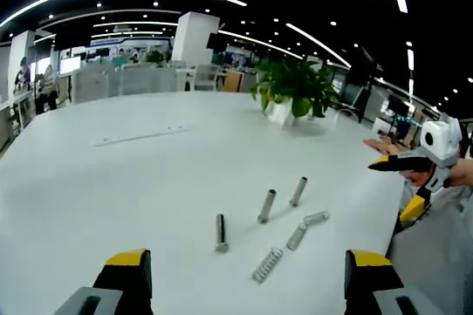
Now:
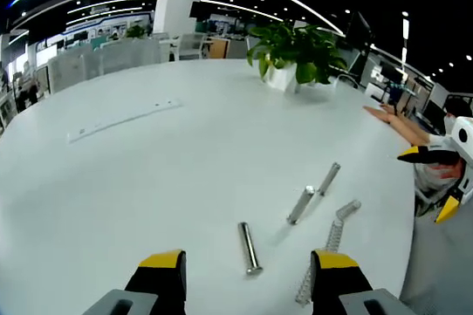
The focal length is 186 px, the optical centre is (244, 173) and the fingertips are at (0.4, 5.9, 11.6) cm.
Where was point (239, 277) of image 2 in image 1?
[210, 252]
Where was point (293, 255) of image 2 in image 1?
[257, 245]
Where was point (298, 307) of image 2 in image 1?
[254, 283]
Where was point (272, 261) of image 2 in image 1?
[238, 246]
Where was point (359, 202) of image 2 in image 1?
[329, 212]
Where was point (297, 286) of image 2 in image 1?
[254, 267]
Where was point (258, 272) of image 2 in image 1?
[225, 251]
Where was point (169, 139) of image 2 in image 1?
[175, 155]
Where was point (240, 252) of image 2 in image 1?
[214, 235]
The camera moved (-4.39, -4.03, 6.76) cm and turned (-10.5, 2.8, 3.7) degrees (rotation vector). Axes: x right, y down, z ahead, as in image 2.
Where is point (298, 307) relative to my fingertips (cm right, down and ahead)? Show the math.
Same point in image 1: (254, 283)
Lens distortion: too large to triangulate
Depth by eye ≈ 14.2 cm
Right of the camera ≈ 5.3 cm
Down from the camera ≈ 13.3 cm
Offset = (right, down, depth) - fingertips = (5.3, 13.3, 14.2) - (0.4, 5.9, 11.6) = (4.9, 7.4, 2.6) cm
If I closed now, would that point be between the fingertips? no
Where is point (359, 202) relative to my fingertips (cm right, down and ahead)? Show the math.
Same point in image 1: (329, 212)
Lens distortion: too large to triangulate
Depth by eye ≈ 25.1 cm
Right of the camera ≈ 18.3 cm
Down from the camera ≈ 4.5 cm
Offset = (right, down, depth) - fingertips = (18.3, 4.5, 25.1) - (0.4, 5.9, 11.6) = (17.9, -1.4, 13.5) cm
If I closed now, would that point be between the fingertips? no
